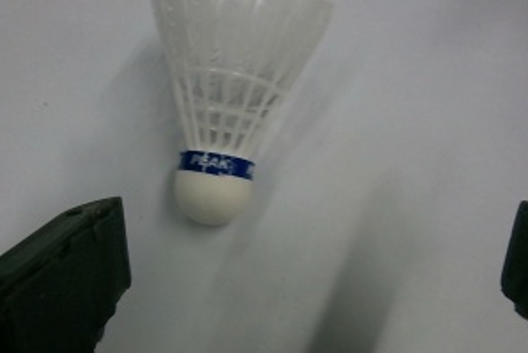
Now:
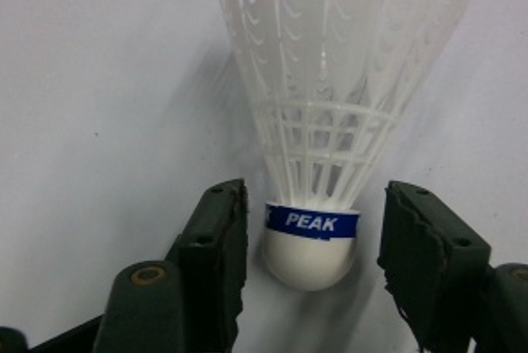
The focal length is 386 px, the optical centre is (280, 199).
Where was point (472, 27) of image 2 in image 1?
[357, 40]
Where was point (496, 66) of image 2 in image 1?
[374, 70]
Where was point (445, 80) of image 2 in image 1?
[335, 78]
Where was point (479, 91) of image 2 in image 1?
[360, 87]
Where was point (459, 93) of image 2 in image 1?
[345, 87]
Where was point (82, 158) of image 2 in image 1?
[31, 123]
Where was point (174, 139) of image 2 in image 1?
[112, 111]
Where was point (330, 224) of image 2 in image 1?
[224, 163]
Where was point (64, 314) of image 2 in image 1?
[2, 249]
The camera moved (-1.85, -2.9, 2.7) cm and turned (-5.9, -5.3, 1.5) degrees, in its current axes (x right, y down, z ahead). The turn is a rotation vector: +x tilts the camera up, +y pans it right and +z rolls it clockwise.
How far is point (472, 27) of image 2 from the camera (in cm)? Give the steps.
In image 1: (357, 40)
Lens distortion: small
With the camera's turn undone = (357, 40) rotated by (5.9, 5.3, -1.5) degrees = (395, -16)
Shift in x = 395 - 472 = -77 px
Pixels from centre = 395 - 280 = 115 px
Depth = (focal length * move right - pixels from centre * move ahead) / shift = (386 * (-1.85) - 115 * 2.7) / (-77) = (-714.1 - 310.5) / (-77) = -1024.6 / (-77) = 13.3 cm
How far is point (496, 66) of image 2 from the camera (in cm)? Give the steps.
In image 1: (374, 70)
Lens distortion: small
With the camera's turn undone = (374, 70) rotated by (5.9, 5.3, -1.5) degrees = (413, 17)
Shift in x = 413 - 496 = -83 px
Pixels from centre = 413 - 280 = 133 px
Depth = (focal length * move right - pixels from centre * move ahead) / shift = (386 * (-1.85) - 133 * 2.7) / (-83) = (-714.1 - 359.1) / (-83) = -1073.2 / (-83) = 12.9 cm
